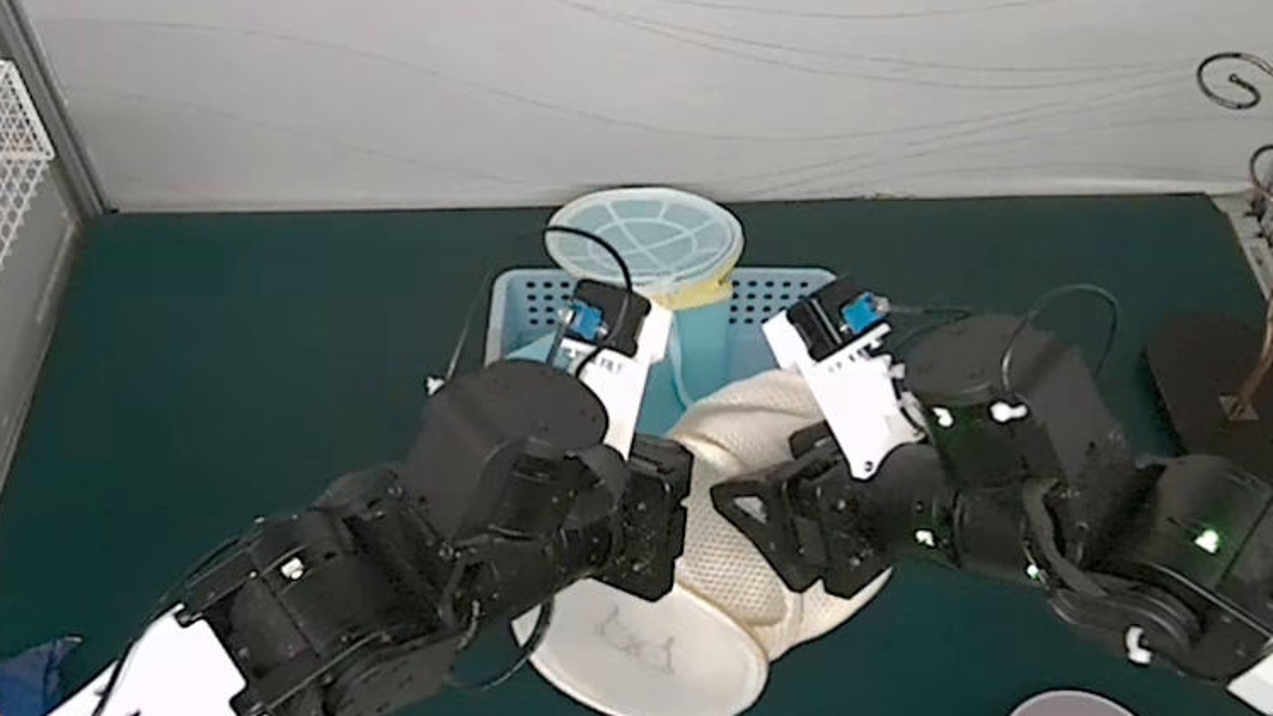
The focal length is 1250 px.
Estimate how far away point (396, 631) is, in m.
0.467
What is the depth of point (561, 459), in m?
0.489
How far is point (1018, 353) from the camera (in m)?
0.488
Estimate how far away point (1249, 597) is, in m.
0.471
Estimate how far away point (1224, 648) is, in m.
0.466
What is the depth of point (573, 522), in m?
0.498
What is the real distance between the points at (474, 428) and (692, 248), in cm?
63.3
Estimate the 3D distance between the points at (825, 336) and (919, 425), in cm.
8.7
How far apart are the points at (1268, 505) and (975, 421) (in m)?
0.118
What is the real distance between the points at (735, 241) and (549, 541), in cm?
61.6
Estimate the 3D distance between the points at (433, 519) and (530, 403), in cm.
6.0
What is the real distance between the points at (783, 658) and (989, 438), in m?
0.281
